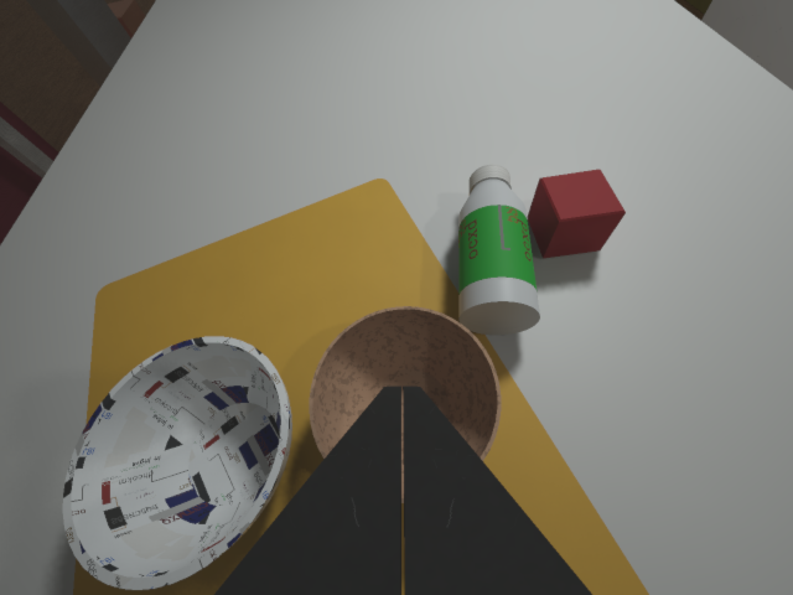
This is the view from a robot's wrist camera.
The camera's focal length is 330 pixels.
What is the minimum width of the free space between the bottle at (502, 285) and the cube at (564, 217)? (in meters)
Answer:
0.011 m
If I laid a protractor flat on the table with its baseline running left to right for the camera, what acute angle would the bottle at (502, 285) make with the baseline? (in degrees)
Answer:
85 degrees
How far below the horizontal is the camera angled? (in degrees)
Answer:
60 degrees
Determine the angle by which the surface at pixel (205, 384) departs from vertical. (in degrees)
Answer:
27 degrees
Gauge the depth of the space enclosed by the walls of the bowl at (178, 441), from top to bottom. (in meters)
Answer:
0.047 m
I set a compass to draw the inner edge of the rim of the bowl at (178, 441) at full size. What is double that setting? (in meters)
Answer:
0.097 m
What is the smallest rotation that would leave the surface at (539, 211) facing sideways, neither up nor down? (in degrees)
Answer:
0 degrees
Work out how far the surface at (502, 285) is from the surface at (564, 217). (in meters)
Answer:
0.067 m
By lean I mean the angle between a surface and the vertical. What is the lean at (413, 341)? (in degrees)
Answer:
34 degrees
